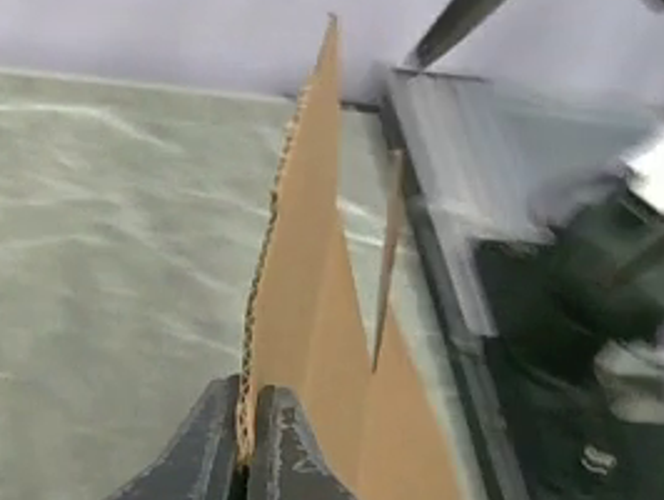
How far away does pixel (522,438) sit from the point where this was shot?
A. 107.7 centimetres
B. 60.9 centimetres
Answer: B.
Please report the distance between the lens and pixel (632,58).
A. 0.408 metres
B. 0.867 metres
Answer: B.
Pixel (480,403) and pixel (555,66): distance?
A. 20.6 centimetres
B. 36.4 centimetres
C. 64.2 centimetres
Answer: B.
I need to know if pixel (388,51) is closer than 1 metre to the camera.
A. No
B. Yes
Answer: B.
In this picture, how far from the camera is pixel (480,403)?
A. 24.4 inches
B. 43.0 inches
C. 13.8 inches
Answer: A.
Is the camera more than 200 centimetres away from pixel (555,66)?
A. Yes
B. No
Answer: B.
